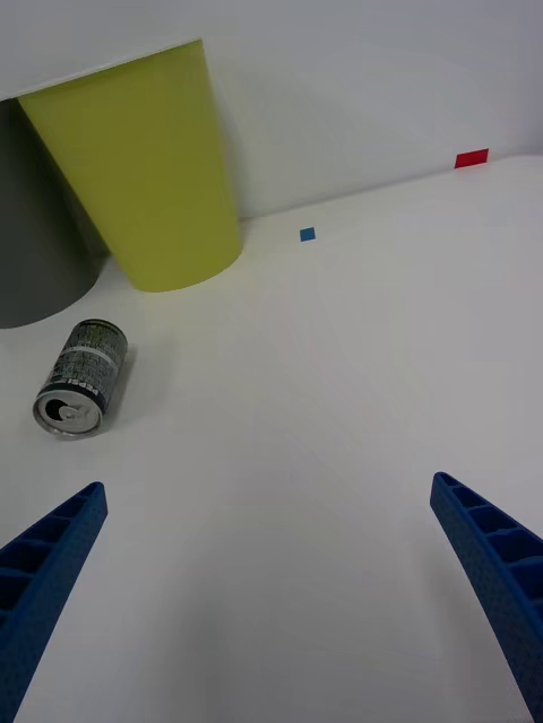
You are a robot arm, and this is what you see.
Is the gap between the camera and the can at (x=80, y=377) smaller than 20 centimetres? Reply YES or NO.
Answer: NO.
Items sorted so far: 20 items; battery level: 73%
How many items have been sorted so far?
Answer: 20 items
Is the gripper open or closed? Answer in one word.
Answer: Open
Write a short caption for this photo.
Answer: An opened drink can lies on a white surface near a yellow-green bin and a dark gray bin.
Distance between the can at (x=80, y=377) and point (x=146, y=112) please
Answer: 25.2 centimetres.
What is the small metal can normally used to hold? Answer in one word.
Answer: Drink
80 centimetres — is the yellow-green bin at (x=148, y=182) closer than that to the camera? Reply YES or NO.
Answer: YES.
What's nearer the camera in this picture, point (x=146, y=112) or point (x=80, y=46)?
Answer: Point (x=146, y=112).
